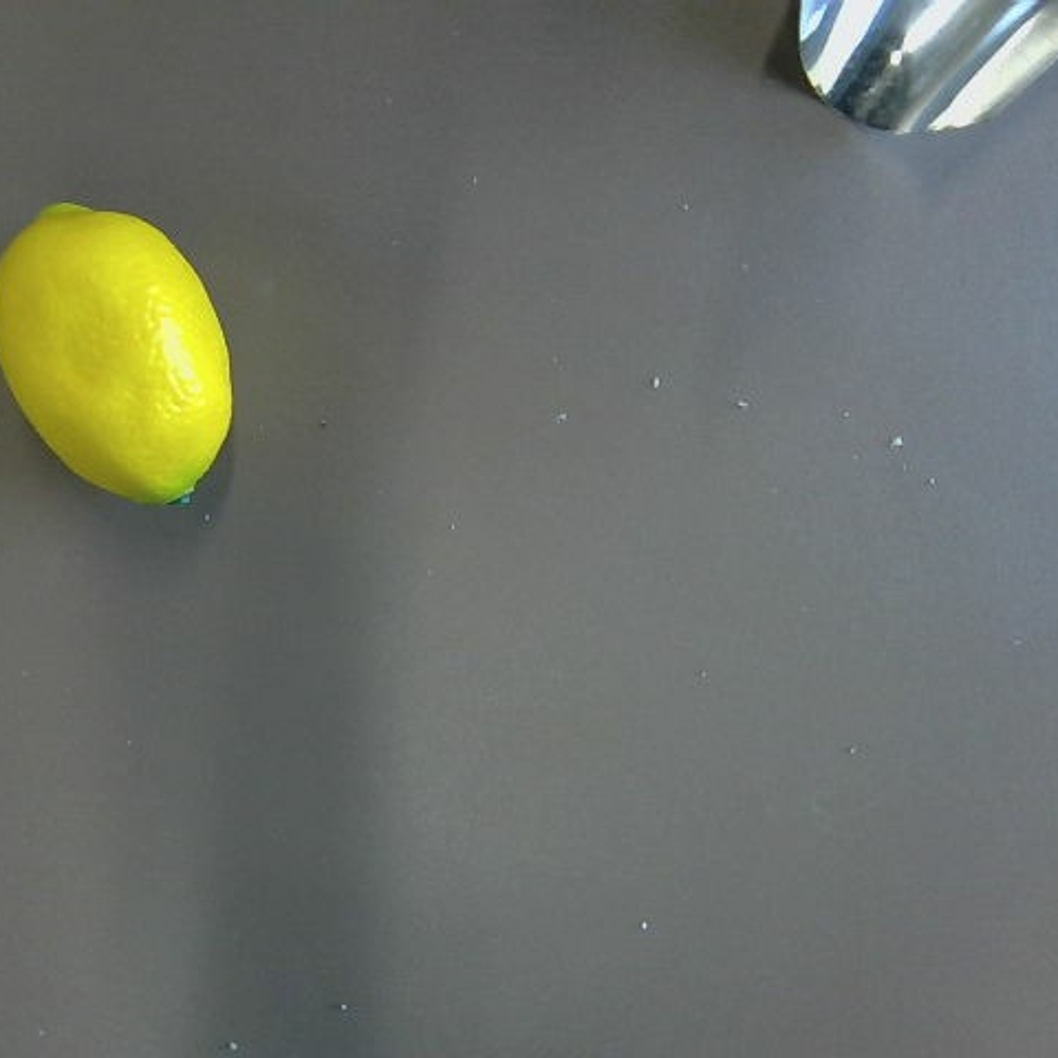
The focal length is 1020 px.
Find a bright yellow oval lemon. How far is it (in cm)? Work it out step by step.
Location: (111, 351)
Edges: (33, 221), (198, 484)
Apparent span = √((198 − 33)² + (484 − 221)²) = 310 px
True span ≈ 8.8 cm
Distance = focal length × true span ÷ apparent span = 1020 × 8.8 ÷ 310 = 29.0 cm
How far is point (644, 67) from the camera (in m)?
0.321
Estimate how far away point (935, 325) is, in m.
0.331
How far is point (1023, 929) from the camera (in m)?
0.367
